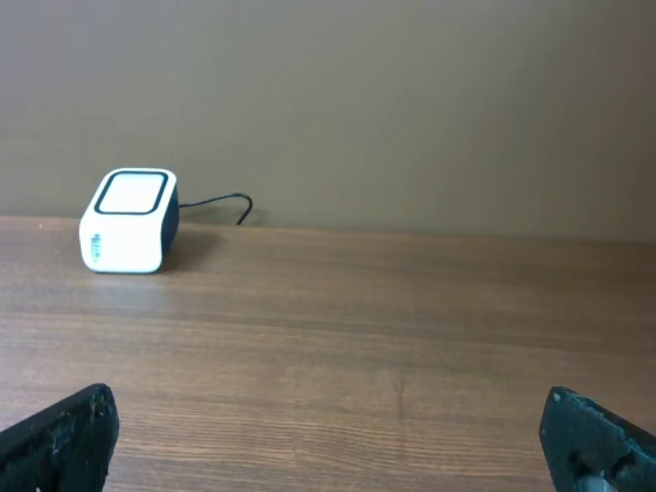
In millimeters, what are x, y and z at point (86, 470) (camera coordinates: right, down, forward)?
(-46, 43, 84)

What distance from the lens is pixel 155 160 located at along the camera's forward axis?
2.003ft

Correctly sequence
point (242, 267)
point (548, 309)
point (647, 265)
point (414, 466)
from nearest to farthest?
point (414, 466) → point (548, 309) → point (242, 267) → point (647, 265)

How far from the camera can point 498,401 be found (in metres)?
0.35

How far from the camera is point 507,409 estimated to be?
0.34 m

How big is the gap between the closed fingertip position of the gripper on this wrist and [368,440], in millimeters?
239

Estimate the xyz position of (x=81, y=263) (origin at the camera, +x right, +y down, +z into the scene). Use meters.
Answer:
(-0.290, 0.020, 0.520)

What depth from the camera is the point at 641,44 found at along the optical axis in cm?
52.8

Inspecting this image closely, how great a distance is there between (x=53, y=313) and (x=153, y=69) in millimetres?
321

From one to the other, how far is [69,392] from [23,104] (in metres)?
0.44

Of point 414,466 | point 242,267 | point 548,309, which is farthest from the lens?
point 242,267

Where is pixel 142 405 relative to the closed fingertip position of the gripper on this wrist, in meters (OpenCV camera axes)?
(-0.138, 0.084, 0.235)

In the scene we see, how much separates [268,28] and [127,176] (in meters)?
0.25

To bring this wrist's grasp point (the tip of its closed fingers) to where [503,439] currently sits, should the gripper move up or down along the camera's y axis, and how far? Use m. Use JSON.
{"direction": "down", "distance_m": 0.104}

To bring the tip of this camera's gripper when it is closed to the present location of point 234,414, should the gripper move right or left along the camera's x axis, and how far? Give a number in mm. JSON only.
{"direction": "left", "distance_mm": 69}

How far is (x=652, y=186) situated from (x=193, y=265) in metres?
0.62

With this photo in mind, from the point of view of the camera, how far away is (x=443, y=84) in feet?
1.82

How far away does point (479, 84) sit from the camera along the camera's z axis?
554mm

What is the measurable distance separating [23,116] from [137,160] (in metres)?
0.16

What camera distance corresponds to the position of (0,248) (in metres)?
0.54

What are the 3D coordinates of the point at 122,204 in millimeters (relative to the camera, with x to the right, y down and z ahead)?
(-234, -47, 504)

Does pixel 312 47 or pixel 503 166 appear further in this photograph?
pixel 503 166

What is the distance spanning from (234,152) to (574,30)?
449mm

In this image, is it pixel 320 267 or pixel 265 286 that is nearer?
pixel 265 286

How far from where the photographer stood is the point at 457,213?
0.63 metres

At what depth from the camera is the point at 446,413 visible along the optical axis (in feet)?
1.10

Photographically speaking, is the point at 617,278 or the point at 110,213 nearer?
the point at 110,213
